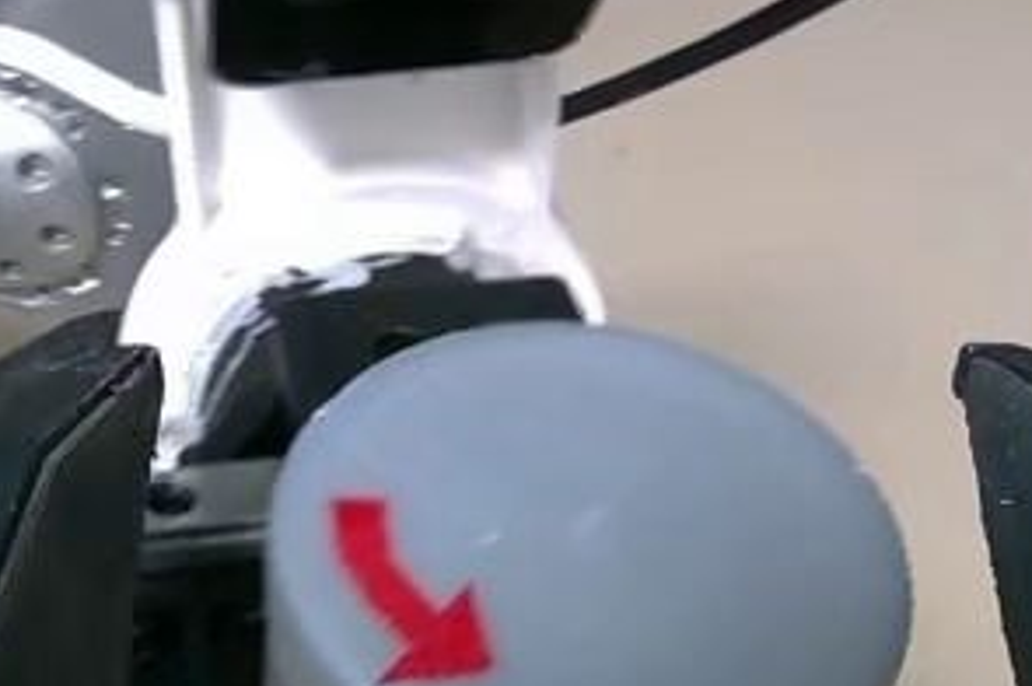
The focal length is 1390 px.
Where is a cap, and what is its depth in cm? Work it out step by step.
Location: (578, 579)
Opposite edges: (267, 595), (907, 595)
Apparent span = 907 - 267 = 640 px
True span ≈ 5.0 cm
Depth = focal length · true span / apparent span = 1390 · 5.0 / 640 = 10.9 cm
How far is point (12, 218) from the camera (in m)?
0.238
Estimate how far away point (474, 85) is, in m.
0.179
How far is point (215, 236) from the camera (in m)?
0.184
